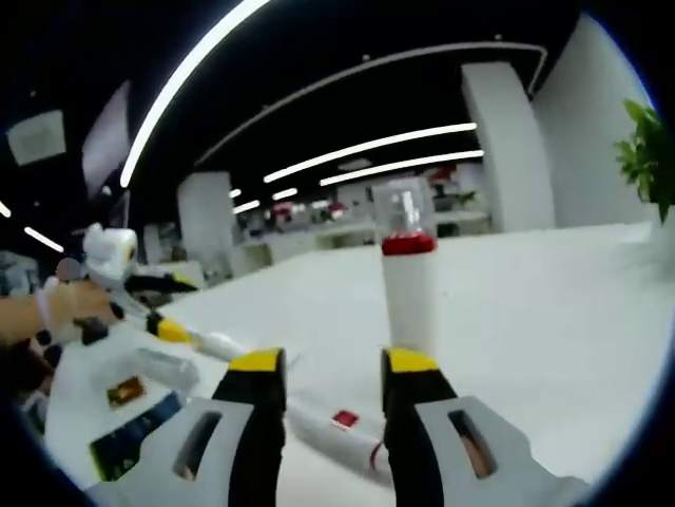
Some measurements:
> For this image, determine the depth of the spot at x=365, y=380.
around 20.0 centimeters
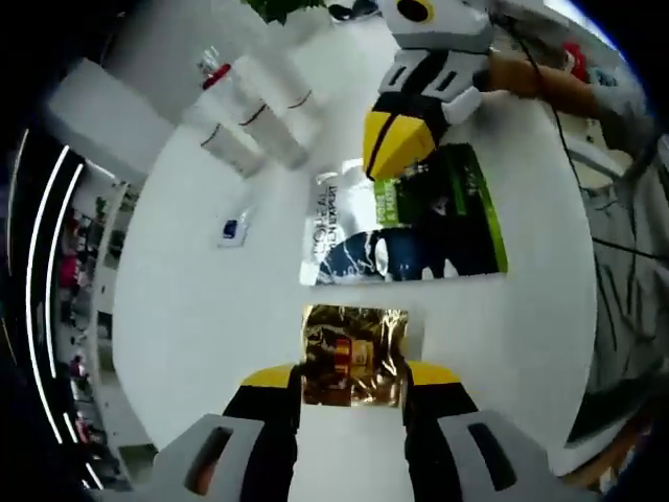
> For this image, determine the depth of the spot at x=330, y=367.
around 11.5 centimeters
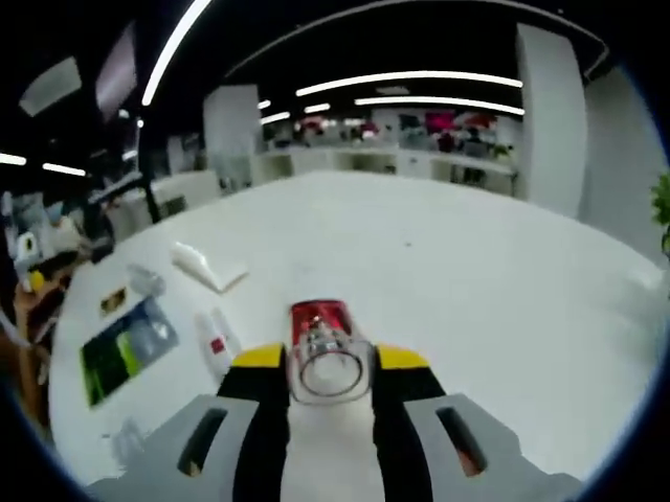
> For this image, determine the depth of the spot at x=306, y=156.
around 277.2 centimeters
